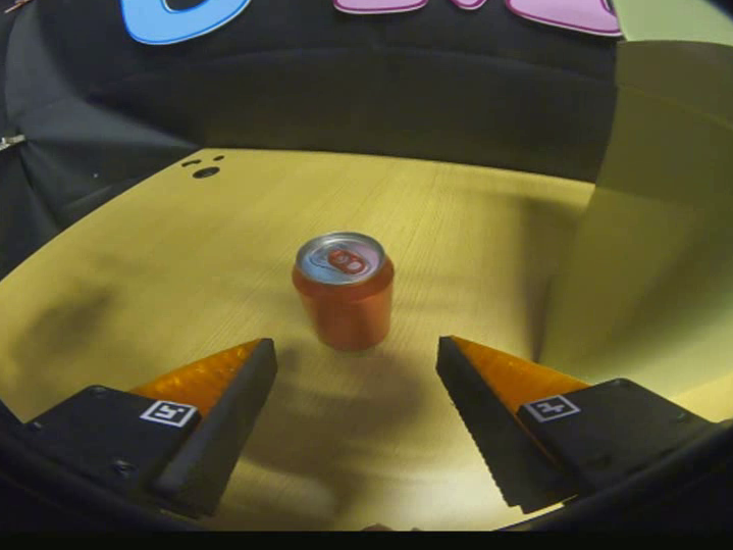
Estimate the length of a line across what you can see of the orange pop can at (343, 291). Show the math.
Physical size ~ 6.3 cm
Edges: (298, 291), (391, 291)
Apparent size = 391 - 298 = 93 px
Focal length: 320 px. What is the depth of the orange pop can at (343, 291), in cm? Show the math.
Depth = focal length * physical size / apparent size = 320 * 6.3 / 93 = 21.7 cm
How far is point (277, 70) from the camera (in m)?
0.468
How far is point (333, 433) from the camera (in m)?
0.197
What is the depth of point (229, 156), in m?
0.707
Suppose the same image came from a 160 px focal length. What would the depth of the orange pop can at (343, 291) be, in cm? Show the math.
Depth = focal length * physical size / apparent size = 160 * 6.3 / 93 = 10.8 cm
